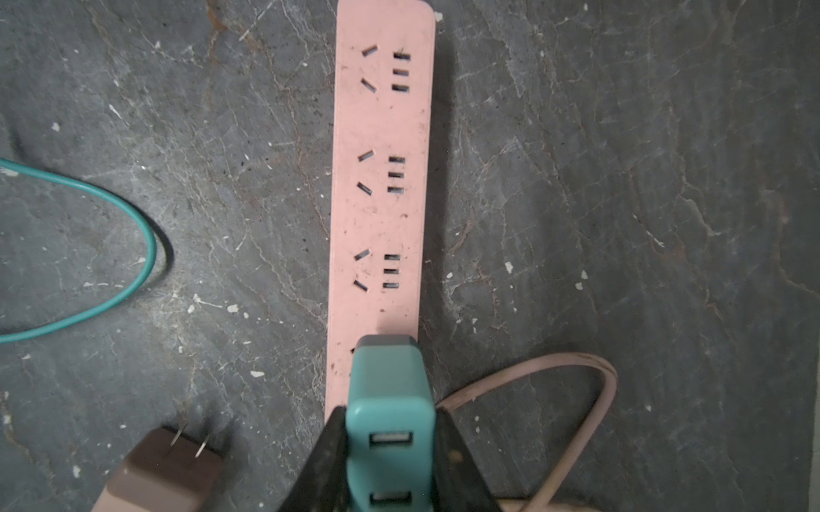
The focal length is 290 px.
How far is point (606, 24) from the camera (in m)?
0.171
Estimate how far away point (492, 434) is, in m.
0.187
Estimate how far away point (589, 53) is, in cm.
17.1
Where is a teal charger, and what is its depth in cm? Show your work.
Location: (391, 408)
Opposite edges: (346, 423), (434, 423)
Apparent span = 434 - 346 = 88 px
True span ≈ 2.3 cm
Depth = focal length * true span / apparent span = 290 * 2.3 / 88 = 7.6 cm
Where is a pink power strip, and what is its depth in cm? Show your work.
Location: (385, 30)
Opposite edges: (331, 207), (424, 209)
Apparent span = sqrt((424 - 331)^2 + (209 - 207)^2) = 93 px
True span ≈ 4.3 cm
Depth = focal length * true span / apparent span = 290 * 4.3 / 93 = 13.4 cm
